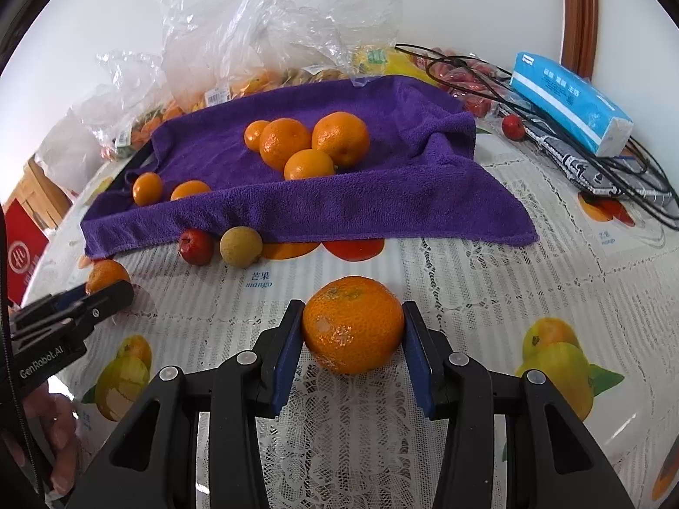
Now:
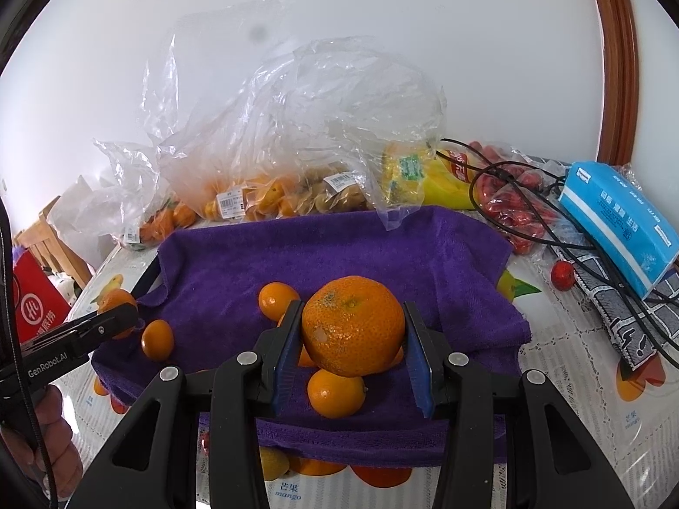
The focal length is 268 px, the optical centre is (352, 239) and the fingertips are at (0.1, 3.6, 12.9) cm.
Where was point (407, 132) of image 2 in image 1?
[370, 21]
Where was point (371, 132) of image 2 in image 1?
[343, 24]
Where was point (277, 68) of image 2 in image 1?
out of view
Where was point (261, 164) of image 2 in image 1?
[247, 60]
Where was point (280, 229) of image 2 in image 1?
[263, 99]
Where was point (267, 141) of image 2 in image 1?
[254, 37]
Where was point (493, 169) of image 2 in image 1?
[448, 59]
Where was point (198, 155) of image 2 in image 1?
[195, 51]
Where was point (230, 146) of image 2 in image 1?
[222, 43]
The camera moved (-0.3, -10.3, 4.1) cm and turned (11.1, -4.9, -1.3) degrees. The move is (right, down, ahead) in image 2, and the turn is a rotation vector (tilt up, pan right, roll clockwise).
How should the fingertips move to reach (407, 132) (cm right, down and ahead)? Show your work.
Same point in image 1: (370, 21)
Lens distortion: too large to triangulate
Estimated depth ≈ 22.9 cm
Right of the camera ≈ 5.0 cm
Down from the camera ≈ -9.9 cm
From the fingertips = (right, down, depth) - fingertips = (5.0, -9.9, 22.9) - (0.1, 3.6, 12.9) = (4.9, -13.5, 10.0) cm
If I closed now, would that point be between the fingertips? no
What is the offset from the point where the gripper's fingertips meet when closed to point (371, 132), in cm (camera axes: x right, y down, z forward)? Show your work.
Same point in image 1: (343, 24)
Lens distortion: too large to triangulate
Estimated depth ≈ 25.4 cm
Right of the camera ≈ 1.9 cm
Down from the camera ≈ -10.8 cm
From the fingertips = (right, down, depth) - fingertips = (1.9, -10.8, 25.4) - (0.1, 3.6, 12.9) = (1.8, -14.4, 12.5) cm
If I closed now, would that point be between the fingertips? no
